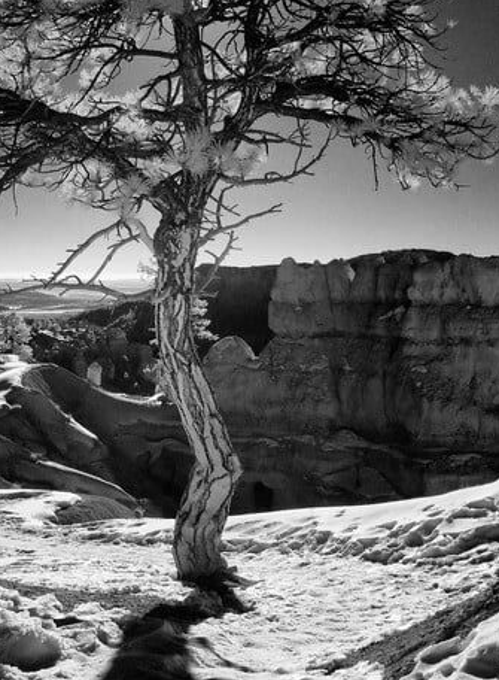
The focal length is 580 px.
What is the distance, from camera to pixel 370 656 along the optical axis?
13.9 feet

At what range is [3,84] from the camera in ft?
16.3

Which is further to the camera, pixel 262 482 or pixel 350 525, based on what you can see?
pixel 262 482

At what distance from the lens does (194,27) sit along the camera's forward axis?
5461 millimetres

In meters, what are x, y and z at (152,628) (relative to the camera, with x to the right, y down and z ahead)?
(-0.79, 2.24, 4.90)

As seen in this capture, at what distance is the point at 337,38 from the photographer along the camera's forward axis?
18.0 feet

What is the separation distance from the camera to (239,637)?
16.8 feet

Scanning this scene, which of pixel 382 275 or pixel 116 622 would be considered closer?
pixel 116 622

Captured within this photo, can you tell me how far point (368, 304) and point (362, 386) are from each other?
16.0ft

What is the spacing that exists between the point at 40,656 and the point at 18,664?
0.55 ft

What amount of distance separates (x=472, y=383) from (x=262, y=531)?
82.2 feet

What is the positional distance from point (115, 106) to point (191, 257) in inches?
70.4

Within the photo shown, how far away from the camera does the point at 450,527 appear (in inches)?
265

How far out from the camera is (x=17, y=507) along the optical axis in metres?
11.3

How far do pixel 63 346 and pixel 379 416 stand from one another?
26.4m

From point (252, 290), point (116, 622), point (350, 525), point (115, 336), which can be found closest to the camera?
point (116, 622)

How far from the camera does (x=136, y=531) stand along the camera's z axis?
9371 millimetres

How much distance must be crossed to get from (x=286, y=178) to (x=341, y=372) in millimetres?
28433

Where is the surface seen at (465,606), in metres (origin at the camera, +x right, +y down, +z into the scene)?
(1.37, 1.69, 4.28)

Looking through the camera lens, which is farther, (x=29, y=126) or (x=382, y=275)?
(x=382, y=275)

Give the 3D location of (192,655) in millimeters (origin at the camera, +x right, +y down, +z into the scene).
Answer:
(-439, 2240, 4554)

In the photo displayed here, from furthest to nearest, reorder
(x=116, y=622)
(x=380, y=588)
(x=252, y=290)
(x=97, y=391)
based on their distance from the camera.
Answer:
(x=252, y=290) > (x=97, y=391) > (x=380, y=588) > (x=116, y=622)

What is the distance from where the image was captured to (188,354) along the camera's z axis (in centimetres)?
634
